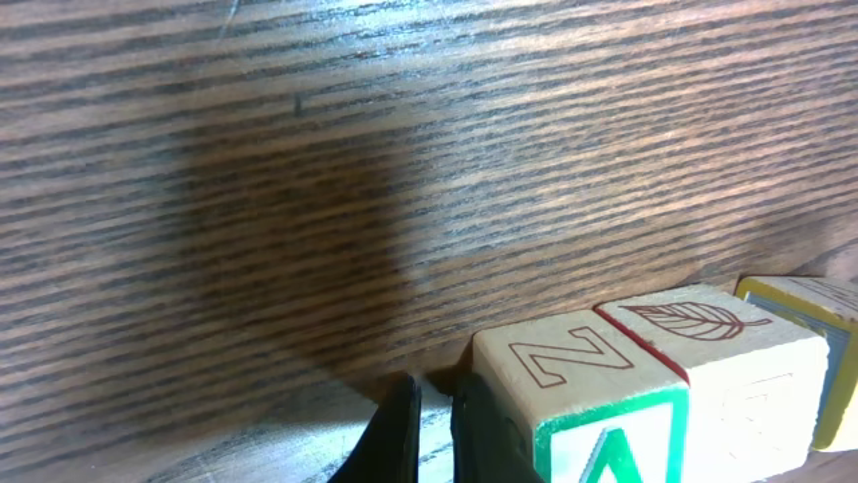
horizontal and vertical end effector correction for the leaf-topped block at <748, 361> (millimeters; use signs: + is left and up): [-57, 19]
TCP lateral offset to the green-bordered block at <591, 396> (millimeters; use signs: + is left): -28
